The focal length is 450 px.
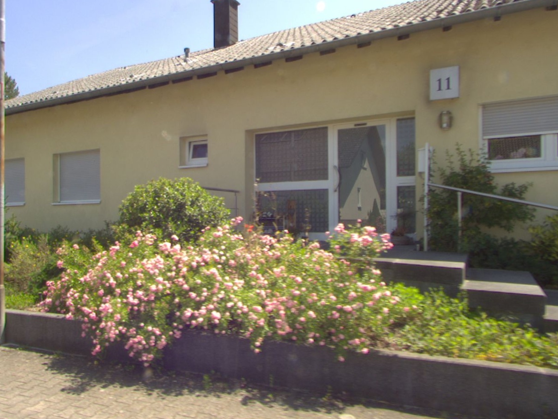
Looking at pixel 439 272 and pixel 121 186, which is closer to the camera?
pixel 439 272

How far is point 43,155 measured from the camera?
10779 millimetres

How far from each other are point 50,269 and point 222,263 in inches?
137

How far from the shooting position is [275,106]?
27.2 ft

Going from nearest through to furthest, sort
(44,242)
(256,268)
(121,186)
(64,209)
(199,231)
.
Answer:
(256,268)
(199,231)
(44,242)
(121,186)
(64,209)

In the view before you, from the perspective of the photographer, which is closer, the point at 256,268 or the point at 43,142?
the point at 256,268

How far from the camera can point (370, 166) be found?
7.98 m

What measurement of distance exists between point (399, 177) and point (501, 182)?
1465mm

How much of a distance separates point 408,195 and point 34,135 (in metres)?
9.12

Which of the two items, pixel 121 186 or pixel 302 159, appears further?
pixel 121 186

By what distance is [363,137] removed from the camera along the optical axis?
26.2 feet

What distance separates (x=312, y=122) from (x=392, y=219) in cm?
207

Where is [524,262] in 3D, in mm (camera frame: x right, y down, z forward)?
(2982, 624, 6065)

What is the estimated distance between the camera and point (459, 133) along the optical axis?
710cm

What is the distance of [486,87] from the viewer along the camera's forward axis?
697 cm

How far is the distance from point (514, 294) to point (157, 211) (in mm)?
4008

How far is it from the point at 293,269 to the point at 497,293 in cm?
190

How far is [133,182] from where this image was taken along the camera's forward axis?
9584mm

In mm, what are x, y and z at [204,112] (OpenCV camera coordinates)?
(-1494, -1862, 8853)

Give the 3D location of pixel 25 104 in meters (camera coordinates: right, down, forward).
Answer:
(-5.89, -2.36, 9.84)

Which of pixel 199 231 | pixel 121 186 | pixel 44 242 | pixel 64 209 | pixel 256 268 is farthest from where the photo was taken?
pixel 64 209

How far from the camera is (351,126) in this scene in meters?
8.12

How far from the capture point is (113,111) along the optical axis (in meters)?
9.83
